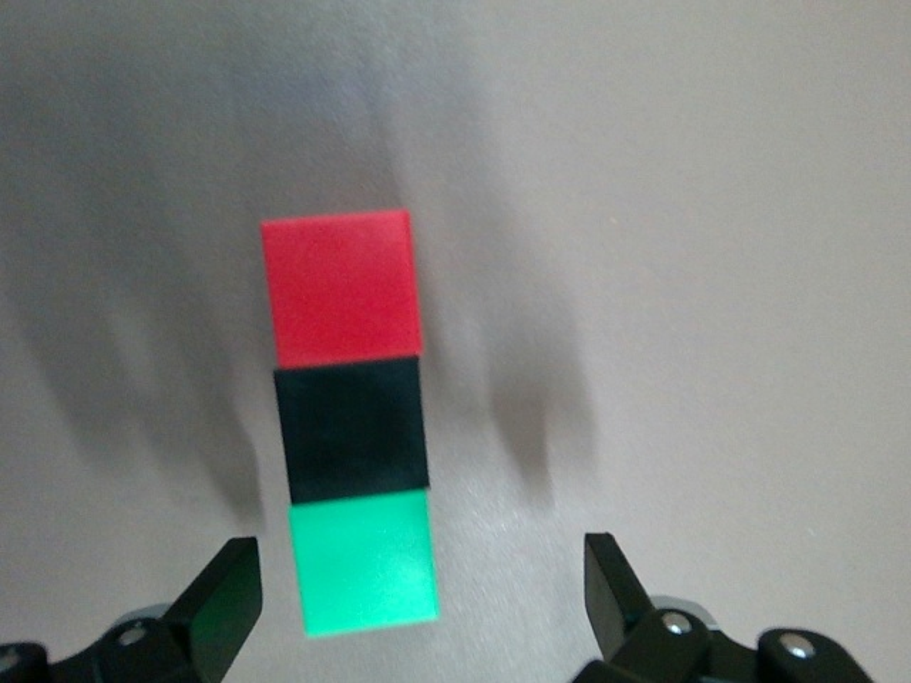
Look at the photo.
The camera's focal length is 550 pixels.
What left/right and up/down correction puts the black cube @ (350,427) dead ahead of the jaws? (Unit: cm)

1.6 centimetres to the left and 4.3 centimetres up

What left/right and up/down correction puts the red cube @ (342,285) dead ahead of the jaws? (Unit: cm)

1.7 centimetres to the left and 7.7 centimetres up

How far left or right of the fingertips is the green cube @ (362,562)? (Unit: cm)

1.4 centimetres to the left

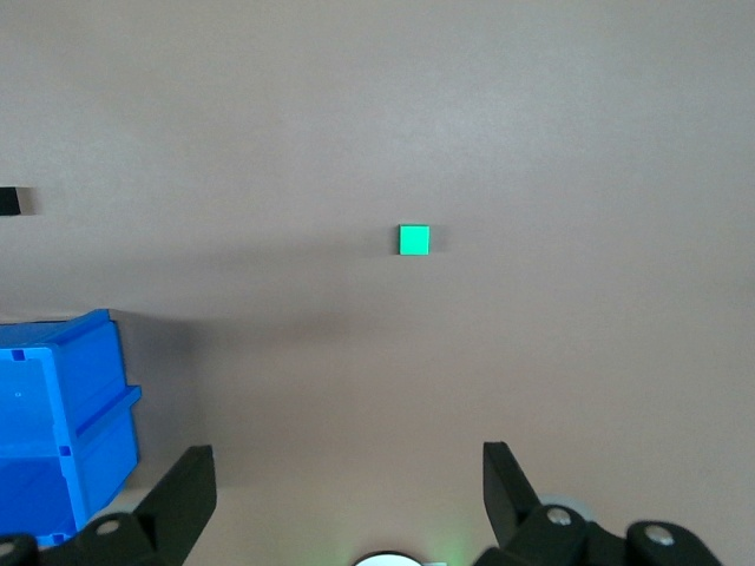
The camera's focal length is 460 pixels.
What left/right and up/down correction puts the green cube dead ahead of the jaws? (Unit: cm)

5.5 centimetres to the right and 6.8 centimetres up

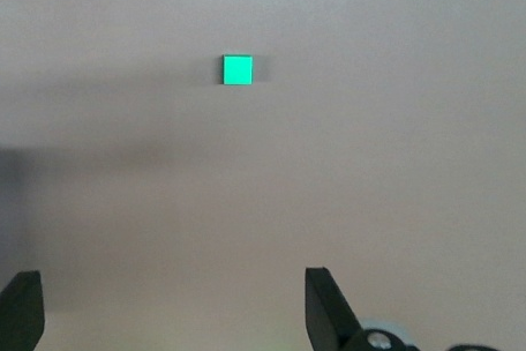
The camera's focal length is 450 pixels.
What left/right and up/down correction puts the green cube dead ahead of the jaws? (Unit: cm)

5.6 centimetres to the right and 6.7 centimetres up

